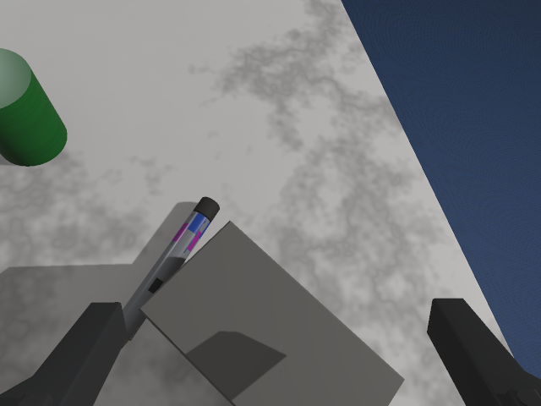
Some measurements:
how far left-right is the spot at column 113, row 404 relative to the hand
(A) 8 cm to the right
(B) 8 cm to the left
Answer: B
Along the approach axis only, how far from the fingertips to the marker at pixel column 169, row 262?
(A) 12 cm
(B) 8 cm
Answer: B
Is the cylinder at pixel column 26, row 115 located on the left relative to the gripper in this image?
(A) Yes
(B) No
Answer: A
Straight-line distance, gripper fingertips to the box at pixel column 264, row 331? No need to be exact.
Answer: 3 cm
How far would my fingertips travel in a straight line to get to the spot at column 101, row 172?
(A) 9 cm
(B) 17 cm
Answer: B
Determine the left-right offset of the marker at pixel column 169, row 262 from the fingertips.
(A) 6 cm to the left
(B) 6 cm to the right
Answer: A
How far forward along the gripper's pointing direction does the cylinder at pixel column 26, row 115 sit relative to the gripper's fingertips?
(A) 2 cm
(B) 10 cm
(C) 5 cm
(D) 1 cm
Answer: B
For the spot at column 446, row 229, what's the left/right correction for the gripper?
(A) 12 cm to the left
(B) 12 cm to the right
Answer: B
